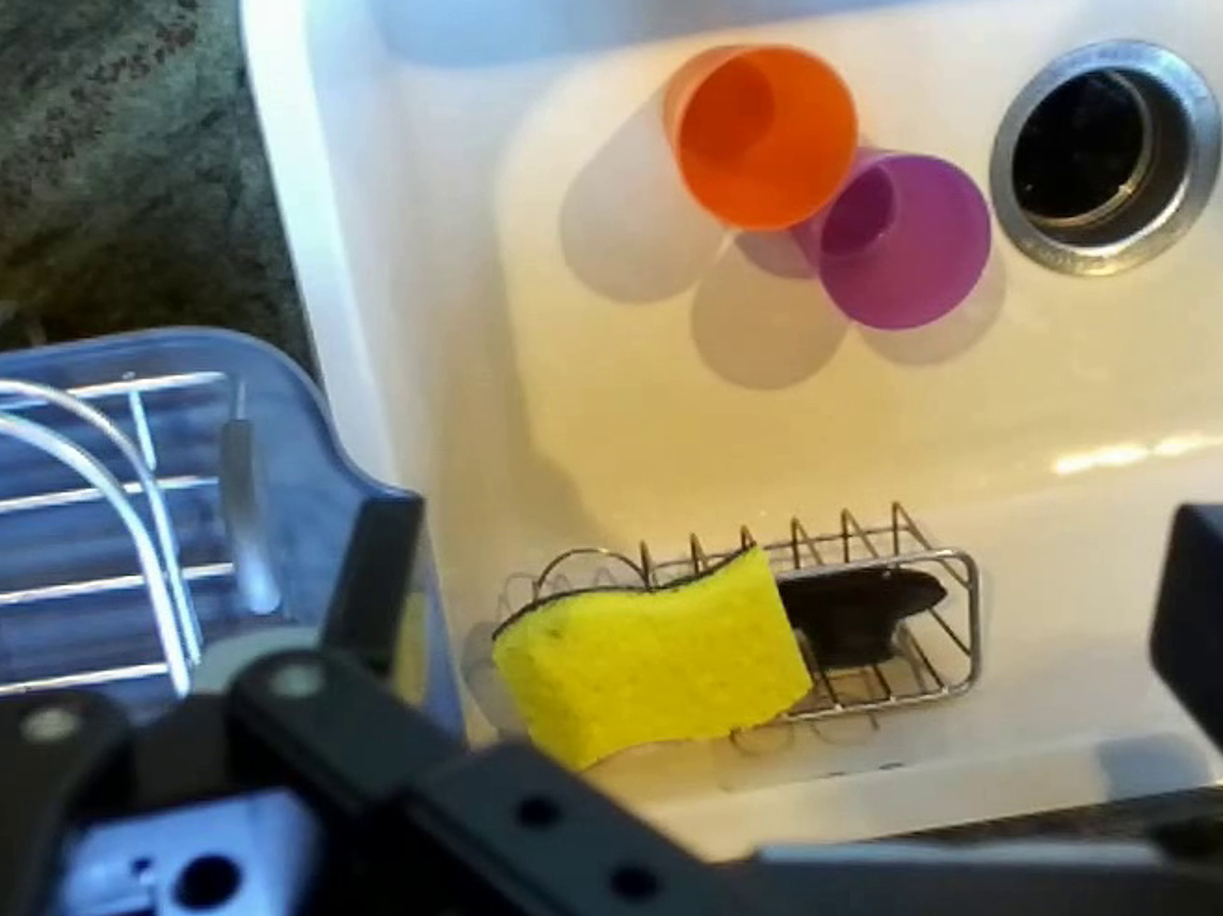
Q: If the arms must not cross, with one working from the image's left and the other from its right, which object goes to the left arm, the purple cup at [906, 244] or the yellow sponge at [658, 660]?
A: The yellow sponge
Q: If a waterline drawn on the image rose steadily from its bottom edge, which of the purple cup at [906, 244] or the yellow sponge at [658, 660] would it reach first?
A: The yellow sponge
Q: If the purple cup at [906, 244] and the yellow sponge at [658, 660] were packed into a tray keeping their left-to-right order from the photo, which end would the purple cup at [906, 244] go in, left or right?
A: Right
Q: If this image loads line by line from the top down, which of the yellow sponge at [658, 660] or the orange cup at [764, 138] appears on screen first?
A: The orange cup
